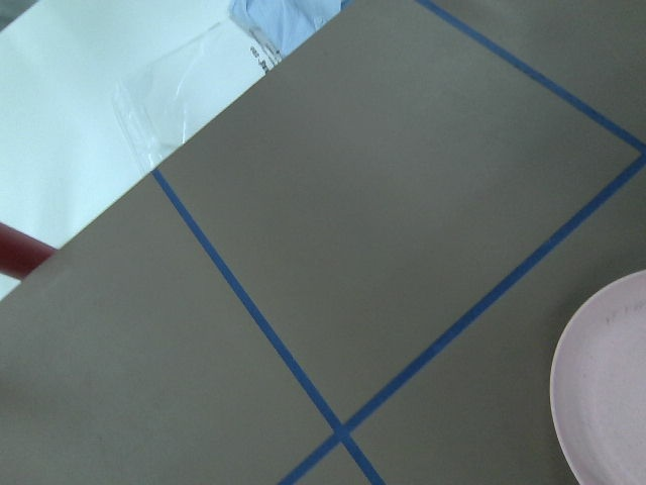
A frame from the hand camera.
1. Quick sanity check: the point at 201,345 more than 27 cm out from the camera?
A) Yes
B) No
A
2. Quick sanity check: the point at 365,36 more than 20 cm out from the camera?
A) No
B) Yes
B
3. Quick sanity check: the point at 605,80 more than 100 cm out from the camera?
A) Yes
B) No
B
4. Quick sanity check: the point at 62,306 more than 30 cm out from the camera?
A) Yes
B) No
A
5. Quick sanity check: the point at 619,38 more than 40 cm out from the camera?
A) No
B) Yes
B
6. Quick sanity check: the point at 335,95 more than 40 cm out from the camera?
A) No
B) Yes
B
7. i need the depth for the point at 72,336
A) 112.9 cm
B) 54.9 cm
B
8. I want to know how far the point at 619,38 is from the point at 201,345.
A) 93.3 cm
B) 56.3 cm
B
